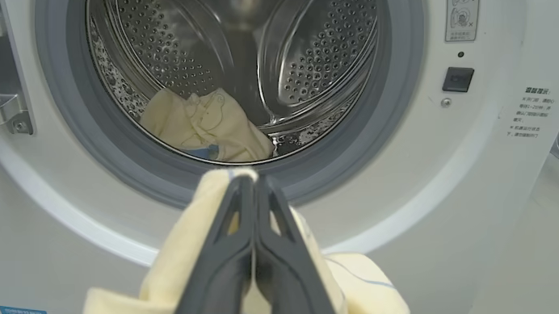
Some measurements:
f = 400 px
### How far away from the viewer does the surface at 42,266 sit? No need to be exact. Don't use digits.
Forty-four centimetres.

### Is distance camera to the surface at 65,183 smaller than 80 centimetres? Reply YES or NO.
YES.

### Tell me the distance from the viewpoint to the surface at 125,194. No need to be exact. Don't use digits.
Forty-one centimetres.

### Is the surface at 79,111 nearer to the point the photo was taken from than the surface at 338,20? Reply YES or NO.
YES.

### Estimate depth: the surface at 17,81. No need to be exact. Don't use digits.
Thirty-three centimetres.

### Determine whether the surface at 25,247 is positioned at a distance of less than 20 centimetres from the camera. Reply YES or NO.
NO.

